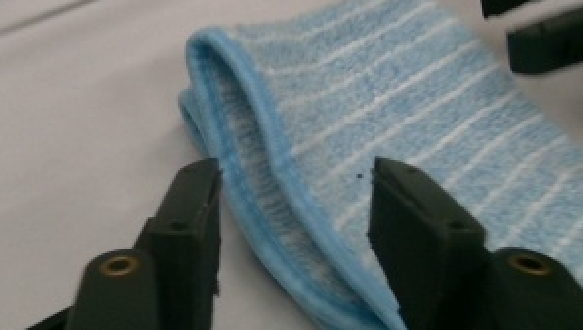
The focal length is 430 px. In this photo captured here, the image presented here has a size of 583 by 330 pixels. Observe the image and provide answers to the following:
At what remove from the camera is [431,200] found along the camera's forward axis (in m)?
0.081

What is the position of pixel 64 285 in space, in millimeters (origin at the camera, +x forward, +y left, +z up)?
(130, 73, -39)

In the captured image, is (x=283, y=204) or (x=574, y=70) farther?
(x=574, y=70)

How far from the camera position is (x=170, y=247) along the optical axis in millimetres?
67

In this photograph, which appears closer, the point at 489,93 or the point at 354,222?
the point at 354,222

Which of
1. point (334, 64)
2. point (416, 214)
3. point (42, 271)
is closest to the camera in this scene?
point (416, 214)

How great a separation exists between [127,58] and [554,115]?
0.217 meters

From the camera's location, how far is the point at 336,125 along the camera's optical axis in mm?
177

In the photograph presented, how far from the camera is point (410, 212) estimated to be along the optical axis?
0.264ft

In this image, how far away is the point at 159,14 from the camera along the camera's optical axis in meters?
0.193

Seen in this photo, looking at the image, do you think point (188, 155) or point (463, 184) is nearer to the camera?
point (188, 155)

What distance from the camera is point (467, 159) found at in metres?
0.198

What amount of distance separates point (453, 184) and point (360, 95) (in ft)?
0.180

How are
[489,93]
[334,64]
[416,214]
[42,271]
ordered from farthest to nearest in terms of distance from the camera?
[489,93]
[334,64]
[42,271]
[416,214]

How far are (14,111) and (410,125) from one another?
16.0 cm

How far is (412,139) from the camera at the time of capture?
191 millimetres

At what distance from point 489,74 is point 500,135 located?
3.2cm

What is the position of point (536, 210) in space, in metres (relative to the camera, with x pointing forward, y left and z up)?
(0.197, -0.107, -0.020)

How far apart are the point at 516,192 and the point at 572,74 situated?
0.108 m

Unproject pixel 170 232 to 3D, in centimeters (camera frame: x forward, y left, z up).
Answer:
(6.7, 1.9, -1.1)

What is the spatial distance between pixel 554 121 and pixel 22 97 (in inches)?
9.91

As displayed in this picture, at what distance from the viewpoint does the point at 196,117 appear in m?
0.157

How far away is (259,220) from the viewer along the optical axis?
0.148 m
